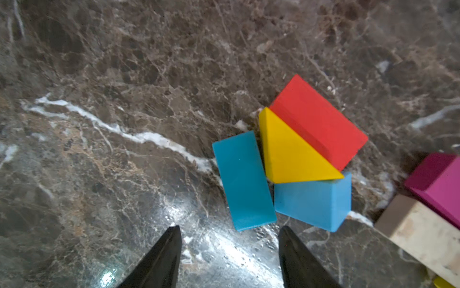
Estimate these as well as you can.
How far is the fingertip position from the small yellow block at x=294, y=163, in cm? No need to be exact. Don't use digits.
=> Six centimetres
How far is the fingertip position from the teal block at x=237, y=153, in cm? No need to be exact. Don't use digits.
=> Five centimetres
